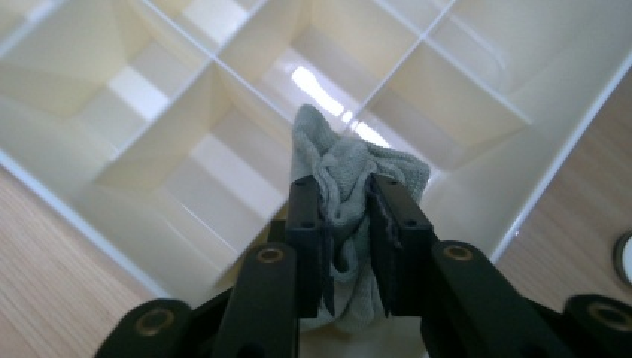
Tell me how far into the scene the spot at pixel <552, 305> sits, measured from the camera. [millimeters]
around 170 mm
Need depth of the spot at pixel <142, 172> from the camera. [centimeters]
around 14.2 cm
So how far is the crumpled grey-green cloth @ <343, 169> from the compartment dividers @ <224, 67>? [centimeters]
around 6.6 cm
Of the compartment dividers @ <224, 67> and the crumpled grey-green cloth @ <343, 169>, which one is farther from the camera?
the compartment dividers
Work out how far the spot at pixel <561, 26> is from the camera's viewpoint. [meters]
around 0.154 m
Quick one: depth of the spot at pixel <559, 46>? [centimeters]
around 15.6 cm
